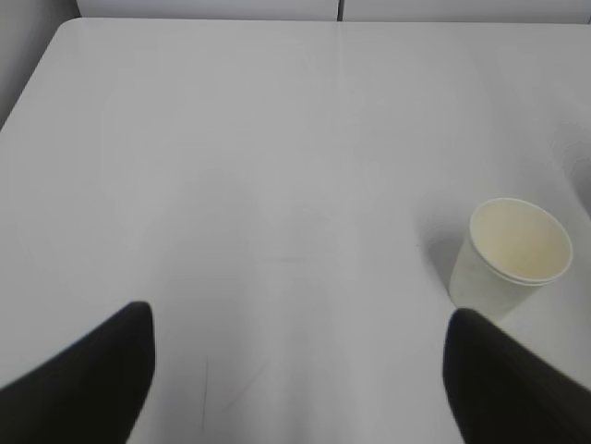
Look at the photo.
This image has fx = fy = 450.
the cup lateral displacement from the gripper axis - 177 mm right
fingers to the cup forward along the approach axis - 242 mm
